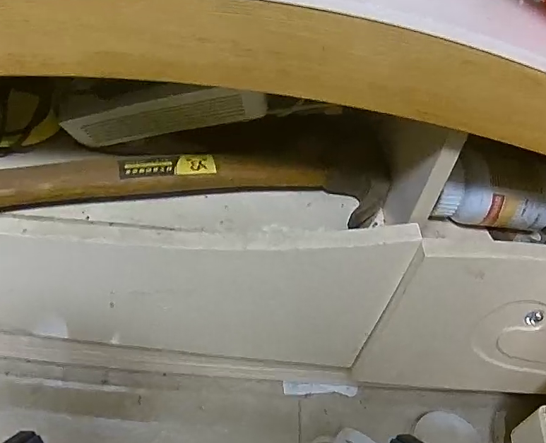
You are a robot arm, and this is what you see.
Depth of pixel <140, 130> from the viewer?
0.362 m.
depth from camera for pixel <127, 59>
0.234 m.
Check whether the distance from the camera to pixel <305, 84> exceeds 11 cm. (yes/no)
Yes.
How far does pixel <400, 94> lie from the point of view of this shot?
0.250 m.
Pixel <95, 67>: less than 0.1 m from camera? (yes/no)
No.
